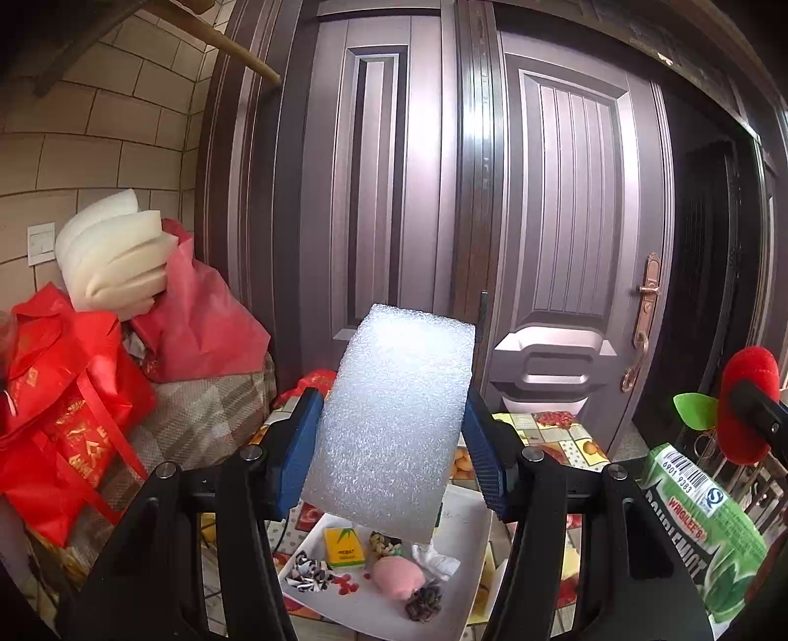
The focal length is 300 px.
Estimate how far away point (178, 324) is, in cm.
50.5
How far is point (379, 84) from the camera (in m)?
0.759
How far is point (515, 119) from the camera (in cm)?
75.1
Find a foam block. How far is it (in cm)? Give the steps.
Position in the image: (395, 404)
Edge pixels: (325, 401), (457, 438)
Apparent size = √((457 − 325)² + (438 − 401)²) = 137 px
Actual size ≈ 5.0 cm
Distance from the camera = focal length × actual size ÷ apparent size = 300 × 5.0 ÷ 137 = 10.9 cm
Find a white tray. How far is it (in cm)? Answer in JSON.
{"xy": [461, 537], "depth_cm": 40.5}
